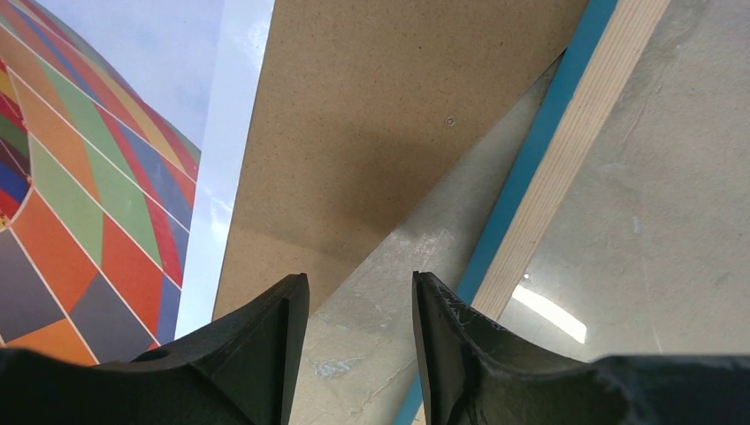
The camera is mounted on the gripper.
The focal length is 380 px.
The brown hardboard backing at <381, 66> lies roughly 0.08 m from the fingertips.
